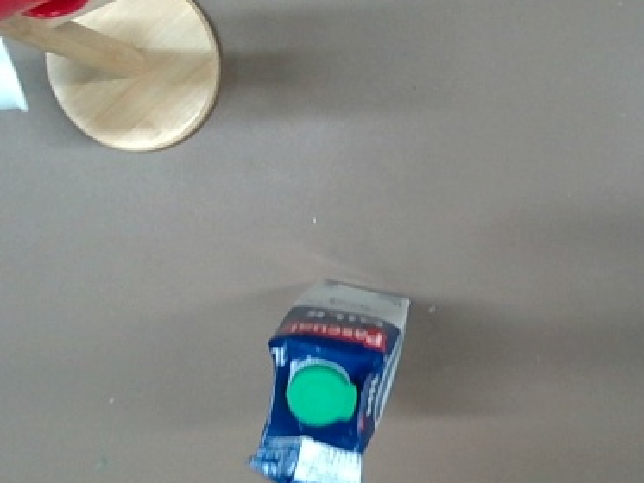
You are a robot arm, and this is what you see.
the green cap @ (322,397) est. width ... 3.4 centimeters
estimated depth of the green cap @ (322,397) ... 34.5 centimeters
